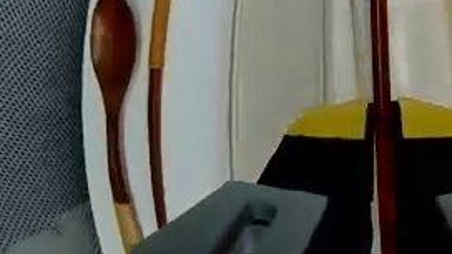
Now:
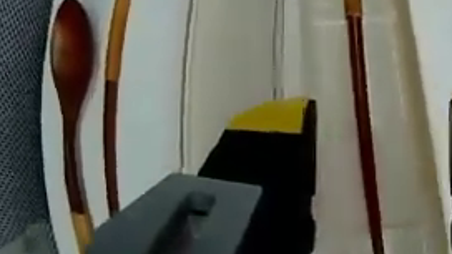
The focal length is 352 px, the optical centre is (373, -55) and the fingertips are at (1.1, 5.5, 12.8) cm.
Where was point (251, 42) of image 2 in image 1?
[300, 25]
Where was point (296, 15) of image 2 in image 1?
out of view
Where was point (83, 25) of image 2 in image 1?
[125, 14]
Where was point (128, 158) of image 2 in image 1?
[172, 145]
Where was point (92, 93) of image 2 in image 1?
[135, 82]
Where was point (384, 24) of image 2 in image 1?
[432, 6]
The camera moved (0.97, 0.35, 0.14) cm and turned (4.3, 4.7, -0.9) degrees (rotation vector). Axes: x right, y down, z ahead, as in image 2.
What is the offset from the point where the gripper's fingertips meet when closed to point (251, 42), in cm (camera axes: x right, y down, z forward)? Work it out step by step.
Same point in image 1: (300, 25)
Lens distortion: too large to triangulate
Depth by eye ≈ 17.4 cm
Right of the camera ≈ -6.5 cm
Down from the camera ≈ 5.1 cm
Offset = (right, down, depth) - fingertips = (-6.5, 5.1, 17.4) - (1.1, 5.5, 12.8) = (-7.6, -0.4, 4.6) cm
Between the fingers? no
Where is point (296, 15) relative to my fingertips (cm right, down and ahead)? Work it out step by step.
Same point in image 1: out of view, so can't triangulate
Depth by eye ≈ 18.3 cm
Right of the camera ≈ -4.1 cm
Down from the camera ≈ 3.8 cm
Offset = (right, down, depth) - fingertips = (-4.1, 3.8, 18.3) - (1.1, 5.5, 12.8) = (-5.2, -1.7, 5.5) cm
Between the fingers? no
